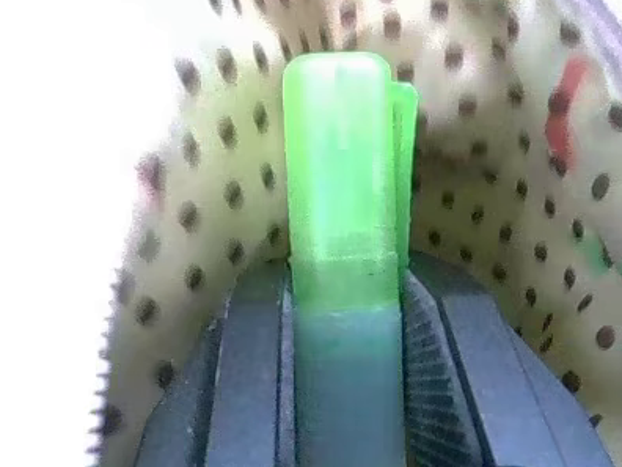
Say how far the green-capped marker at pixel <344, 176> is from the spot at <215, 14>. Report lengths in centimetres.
About 2.7 cm.

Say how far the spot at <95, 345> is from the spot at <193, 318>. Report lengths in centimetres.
About 1.7 cm.

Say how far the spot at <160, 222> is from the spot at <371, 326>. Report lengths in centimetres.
About 3.0 cm.

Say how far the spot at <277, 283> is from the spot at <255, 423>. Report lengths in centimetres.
About 2.3 cm.

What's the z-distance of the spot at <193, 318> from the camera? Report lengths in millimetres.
About 79 mm.

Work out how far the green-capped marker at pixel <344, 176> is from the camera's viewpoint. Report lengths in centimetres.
Around 8.3 cm.

